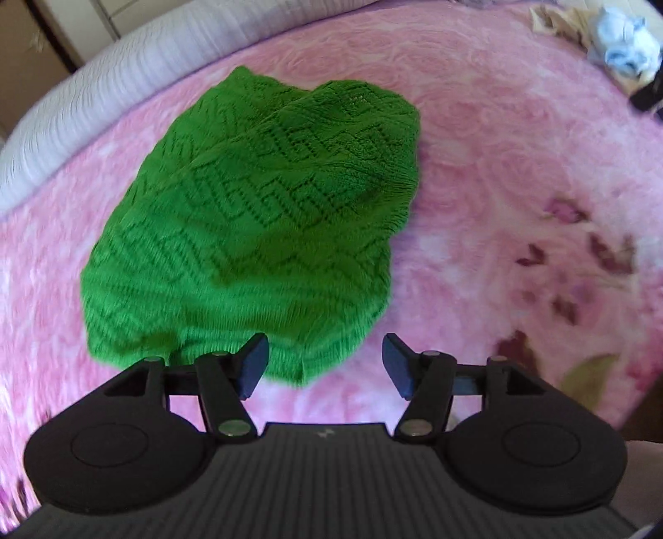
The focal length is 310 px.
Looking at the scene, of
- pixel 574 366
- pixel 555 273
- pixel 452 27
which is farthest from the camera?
pixel 452 27

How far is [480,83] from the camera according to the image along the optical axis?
33.8cm

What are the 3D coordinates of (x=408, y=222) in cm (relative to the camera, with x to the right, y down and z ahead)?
(7.1, -3.8, 25.7)

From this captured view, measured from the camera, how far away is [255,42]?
0.515 metres

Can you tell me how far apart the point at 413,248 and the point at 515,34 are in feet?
1.887

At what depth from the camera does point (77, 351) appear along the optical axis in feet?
0.888

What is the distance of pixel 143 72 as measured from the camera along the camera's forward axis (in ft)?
1.544

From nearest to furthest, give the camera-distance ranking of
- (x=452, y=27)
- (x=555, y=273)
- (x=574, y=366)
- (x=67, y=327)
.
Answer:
1. (x=574, y=366)
2. (x=555, y=273)
3. (x=67, y=327)
4. (x=452, y=27)

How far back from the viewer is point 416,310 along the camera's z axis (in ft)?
0.719

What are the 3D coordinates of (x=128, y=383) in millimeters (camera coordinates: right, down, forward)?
(-61, 36, 77)

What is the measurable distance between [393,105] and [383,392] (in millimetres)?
270

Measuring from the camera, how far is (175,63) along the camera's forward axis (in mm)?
482

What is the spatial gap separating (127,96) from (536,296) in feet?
2.488

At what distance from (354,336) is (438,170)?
0.182 meters

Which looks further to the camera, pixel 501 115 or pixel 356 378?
pixel 501 115

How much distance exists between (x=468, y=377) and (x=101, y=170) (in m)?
0.616

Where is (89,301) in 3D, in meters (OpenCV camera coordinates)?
(-0.217, 0.031, 0.225)

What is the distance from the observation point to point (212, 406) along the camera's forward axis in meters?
0.070

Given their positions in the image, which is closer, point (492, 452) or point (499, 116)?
point (492, 452)

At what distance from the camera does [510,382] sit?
8.0 centimetres

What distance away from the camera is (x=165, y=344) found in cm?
22.8

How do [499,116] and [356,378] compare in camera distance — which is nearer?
[356,378]

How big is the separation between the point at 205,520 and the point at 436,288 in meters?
0.217
